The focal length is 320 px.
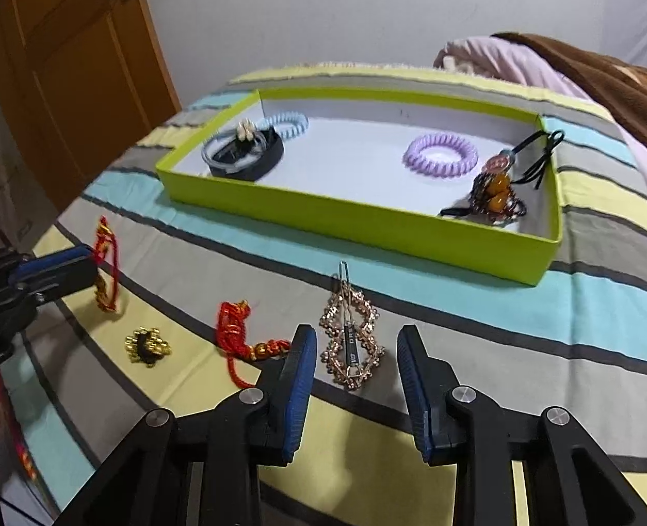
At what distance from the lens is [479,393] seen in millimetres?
74

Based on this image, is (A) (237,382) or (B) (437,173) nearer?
(A) (237,382)

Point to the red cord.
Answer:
[107,270]

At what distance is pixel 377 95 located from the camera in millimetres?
253

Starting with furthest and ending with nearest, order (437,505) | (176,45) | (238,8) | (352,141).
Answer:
(176,45)
(238,8)
(352,141)
(437,505)

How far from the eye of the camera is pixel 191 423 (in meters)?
0.075

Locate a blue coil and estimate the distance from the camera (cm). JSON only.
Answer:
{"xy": [290, 120], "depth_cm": 29.3}

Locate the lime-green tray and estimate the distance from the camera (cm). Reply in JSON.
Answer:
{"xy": [357, 220], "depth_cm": 16.2}

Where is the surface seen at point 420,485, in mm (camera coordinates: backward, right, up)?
(-96, 35, -86)

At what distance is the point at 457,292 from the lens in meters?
0.147

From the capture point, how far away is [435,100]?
0.231 m

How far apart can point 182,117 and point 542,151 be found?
44.1cm

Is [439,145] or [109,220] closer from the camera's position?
[439,145]

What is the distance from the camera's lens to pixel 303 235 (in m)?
0.191

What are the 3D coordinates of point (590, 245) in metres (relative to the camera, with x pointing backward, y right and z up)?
(-0.140, 0.159, 0.010)

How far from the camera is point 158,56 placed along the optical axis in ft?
2.518

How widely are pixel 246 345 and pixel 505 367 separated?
0.122 metres

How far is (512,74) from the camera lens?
0.418 metres

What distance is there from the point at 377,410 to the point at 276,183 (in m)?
0.172

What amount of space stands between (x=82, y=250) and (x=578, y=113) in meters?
0.462

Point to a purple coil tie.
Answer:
[440, 154]

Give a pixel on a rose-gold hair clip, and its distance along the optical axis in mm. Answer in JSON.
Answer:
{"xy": [352, 345], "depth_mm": 141}
